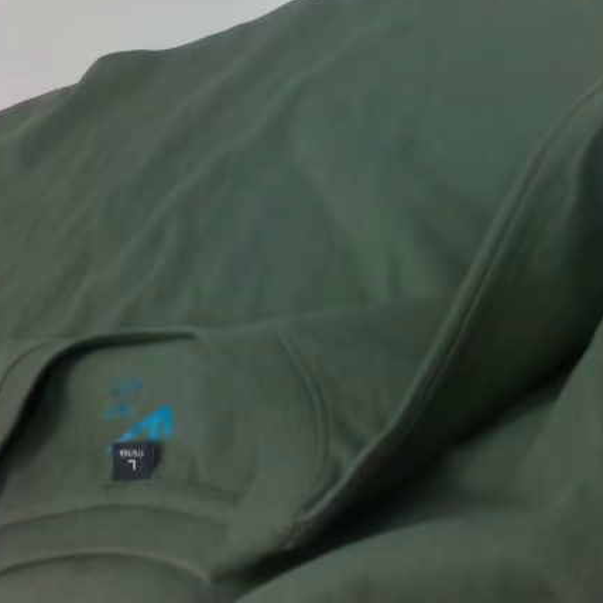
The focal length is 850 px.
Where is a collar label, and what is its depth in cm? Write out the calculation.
Position in the image: (132, 461)
Edges: (135, 442), (135, 479)
Size in the image = 479 - 442 = 37 px
True size ≈ 1.4 cm
Depth = focal length * true size / size in the image = 850 * 1.4 / 37 = 32.2 cm
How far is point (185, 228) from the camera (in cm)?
41.3
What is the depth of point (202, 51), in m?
0.54
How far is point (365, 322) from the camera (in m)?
0.32
